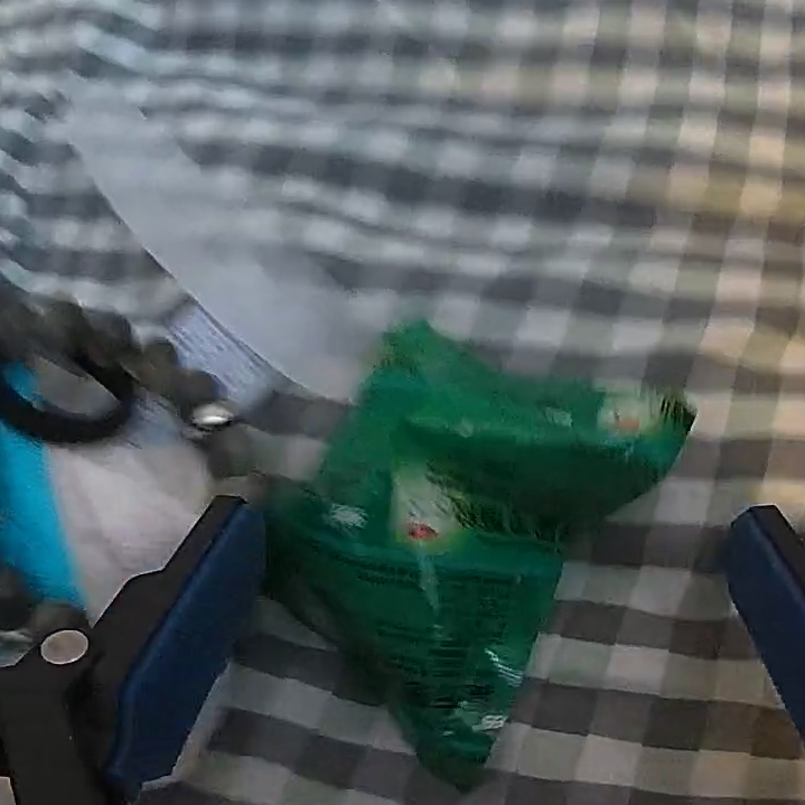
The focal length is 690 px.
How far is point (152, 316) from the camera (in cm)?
15.8
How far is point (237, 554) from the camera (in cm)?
9.6
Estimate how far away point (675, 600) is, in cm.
11.6
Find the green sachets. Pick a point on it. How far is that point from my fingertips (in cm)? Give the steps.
Where the fingertips would meet: at (503, 510), depth ≈ 12.9 cm
Green sachets: at (467, 503), depth ≈ 11.0 cm
Ahead = object depth − fingertip depth = 11.0 − 12.9 = -1.9 cm
Right of the fingertips ≈ -0.6 cm
Down from the fingertips ≈ -0.7 cm
Total distance = √(ahead² + right² + down²) = √((-1.9)² + (-0.6)² + (-0.7)²) = 2.1 cm
